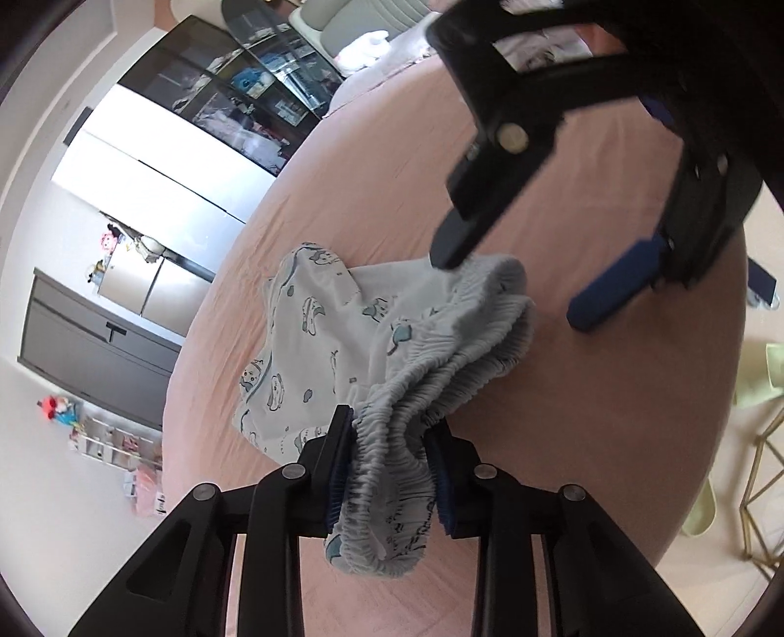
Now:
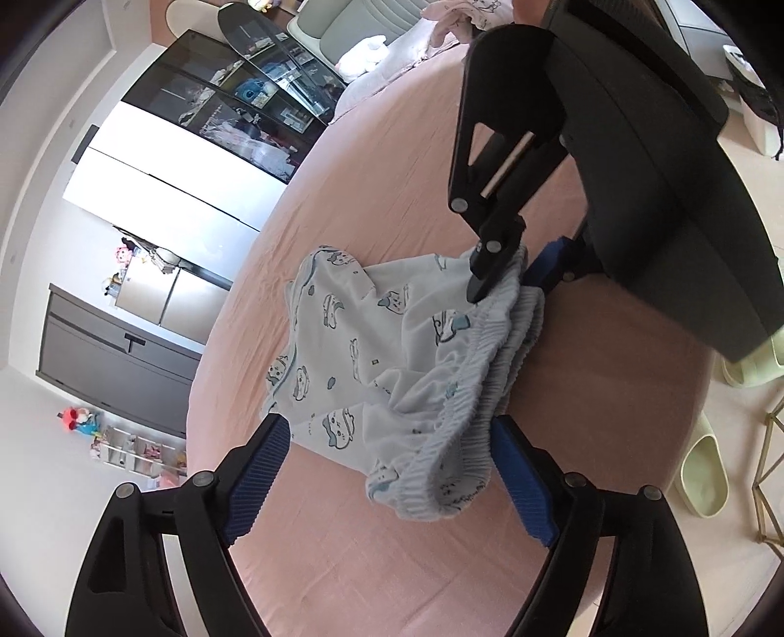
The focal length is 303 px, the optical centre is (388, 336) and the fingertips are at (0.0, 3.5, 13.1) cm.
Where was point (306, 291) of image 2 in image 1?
[286, 292]
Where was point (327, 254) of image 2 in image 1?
[309, 251]
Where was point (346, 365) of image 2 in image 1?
[325, 378]
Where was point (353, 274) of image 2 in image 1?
[336, 275]
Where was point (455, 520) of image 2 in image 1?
[438, 557]
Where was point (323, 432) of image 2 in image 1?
[295, 452]
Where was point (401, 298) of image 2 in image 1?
[389, 306]
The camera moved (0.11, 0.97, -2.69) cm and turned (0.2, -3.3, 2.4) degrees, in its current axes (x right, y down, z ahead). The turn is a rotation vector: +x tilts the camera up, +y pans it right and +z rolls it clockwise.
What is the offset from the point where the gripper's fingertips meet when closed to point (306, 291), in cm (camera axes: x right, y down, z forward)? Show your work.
In image 1: (286, 292)
Lens distortion: small
Without the rotation = (286, 292) rotated by (-0.2, 3.3, -2.4) degrees = (303, 298)
Shift in y = 298 − 291 = 7 px, too small to triangulate
Depth ≈ 33.3 cm
Right of the camera ≈ -9.3 cm
Down from the camera ≈ -5.1 cm
From the fingertips = (right, down, depth) − fingertips = (-9.3, -5.1, 33.3) − (0.0, 3.5, 13.1) = (-9.3, -8.6, 20.2) cm
Would closing now pinch that exact spot? no
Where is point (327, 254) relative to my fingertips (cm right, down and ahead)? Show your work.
In image 1: (309, 251)
Lens distortion: small
Without the rotation = (309, 251) rotated by (-0.2, 3.3, -2.4) degrees = (324, 256)
Shift in x = 324 − 327 = -3 px, too small to triangulate
Depth ≈ 33.2 cm
Right of the camera ≈ -7.1 cm
Down from the camera ≈ -9.4 cm
From the fingertips = (right, down, depth) − fingertips = (-7.1, -9.4, 33.2) − (0.0, 3.5, 13.1) = (-7.1, -12.9, 20.1) cm
Would closing now pinch that exact spot? no
